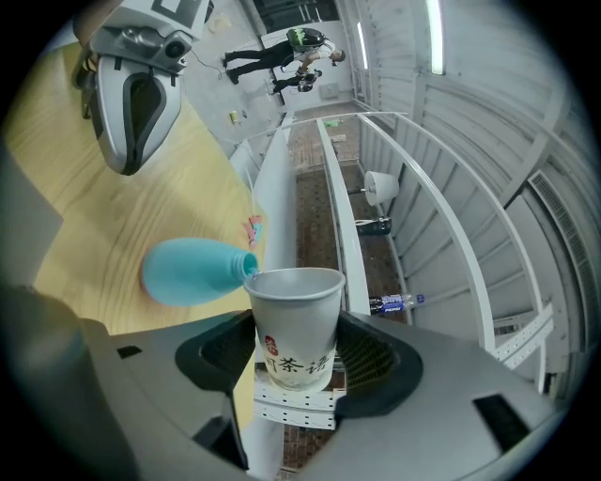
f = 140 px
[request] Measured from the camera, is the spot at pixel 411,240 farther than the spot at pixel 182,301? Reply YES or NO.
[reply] YES
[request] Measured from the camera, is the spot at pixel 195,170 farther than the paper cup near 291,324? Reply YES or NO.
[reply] YES
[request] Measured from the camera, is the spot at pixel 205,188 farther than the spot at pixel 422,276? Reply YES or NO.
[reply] NO
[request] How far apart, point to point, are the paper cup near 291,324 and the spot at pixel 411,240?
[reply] About 93.4cm, straight-line.
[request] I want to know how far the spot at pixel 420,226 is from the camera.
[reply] About 60.4cm from the camera.
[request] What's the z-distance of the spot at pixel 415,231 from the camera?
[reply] Around 67.1cm.
